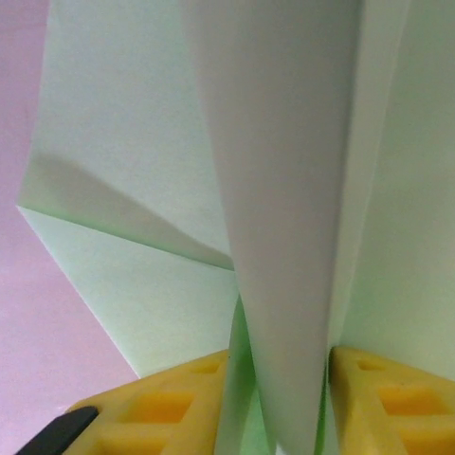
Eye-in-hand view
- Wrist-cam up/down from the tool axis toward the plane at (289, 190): up
